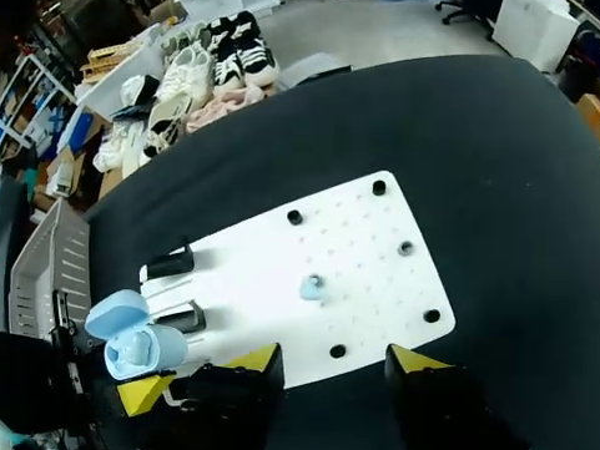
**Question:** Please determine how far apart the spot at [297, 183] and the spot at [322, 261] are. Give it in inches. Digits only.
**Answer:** 3.4

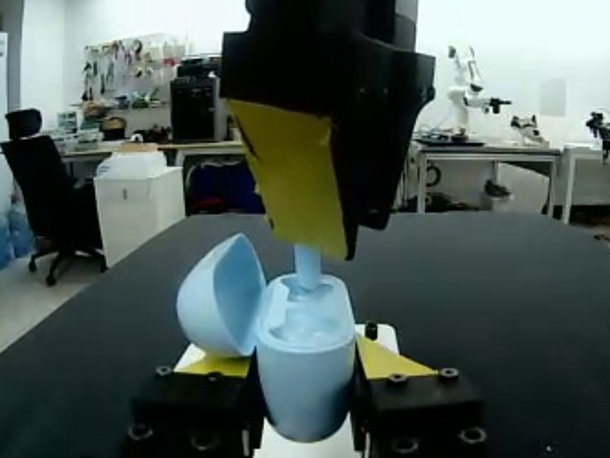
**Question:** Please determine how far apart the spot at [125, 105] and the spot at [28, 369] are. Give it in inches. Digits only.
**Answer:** 132.5

